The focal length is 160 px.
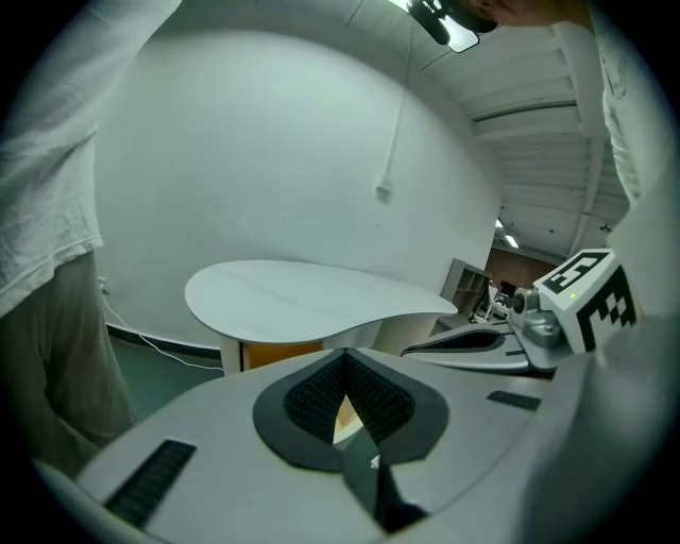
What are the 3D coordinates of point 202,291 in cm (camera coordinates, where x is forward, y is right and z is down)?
(32.6, -34.8, 5.3)

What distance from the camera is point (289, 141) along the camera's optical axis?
66.4 centimetres

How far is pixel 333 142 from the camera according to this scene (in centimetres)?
73.6

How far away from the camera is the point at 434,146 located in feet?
3.097

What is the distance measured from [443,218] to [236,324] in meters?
1.485

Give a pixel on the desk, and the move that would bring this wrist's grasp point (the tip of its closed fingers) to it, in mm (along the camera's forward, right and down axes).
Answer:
[308,291], offset (407, -116, 16)

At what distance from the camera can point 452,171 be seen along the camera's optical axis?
1.070 metres

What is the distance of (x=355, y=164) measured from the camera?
0.813 m

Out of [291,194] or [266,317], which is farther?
[291,194]

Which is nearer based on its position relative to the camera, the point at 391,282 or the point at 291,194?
the point at 291,194

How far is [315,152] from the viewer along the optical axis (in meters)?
0.725

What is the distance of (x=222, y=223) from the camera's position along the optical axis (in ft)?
2.213

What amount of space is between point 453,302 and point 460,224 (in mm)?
873

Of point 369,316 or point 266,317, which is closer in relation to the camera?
point 266,317

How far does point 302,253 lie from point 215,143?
74.0 cm

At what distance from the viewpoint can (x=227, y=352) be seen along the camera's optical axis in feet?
1.268

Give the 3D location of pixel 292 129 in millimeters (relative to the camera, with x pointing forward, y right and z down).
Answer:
(646, -250, -729)

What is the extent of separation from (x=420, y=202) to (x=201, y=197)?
1339mm
